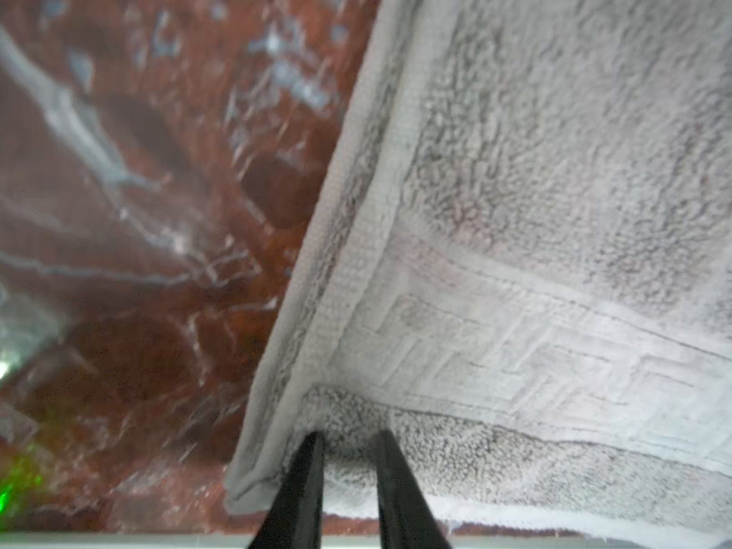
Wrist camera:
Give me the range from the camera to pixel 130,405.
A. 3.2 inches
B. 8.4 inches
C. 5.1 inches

A

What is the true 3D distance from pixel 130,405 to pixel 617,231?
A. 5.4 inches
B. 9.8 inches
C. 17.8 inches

A

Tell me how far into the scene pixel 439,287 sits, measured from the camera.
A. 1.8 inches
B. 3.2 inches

B

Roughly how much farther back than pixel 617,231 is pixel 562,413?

1.0 inches

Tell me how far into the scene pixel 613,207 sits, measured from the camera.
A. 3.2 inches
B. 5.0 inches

A

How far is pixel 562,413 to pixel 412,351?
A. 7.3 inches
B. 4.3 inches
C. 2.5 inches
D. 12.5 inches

C

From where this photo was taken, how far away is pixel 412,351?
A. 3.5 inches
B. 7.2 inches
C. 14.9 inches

A

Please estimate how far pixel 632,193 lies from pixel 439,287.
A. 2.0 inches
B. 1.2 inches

A

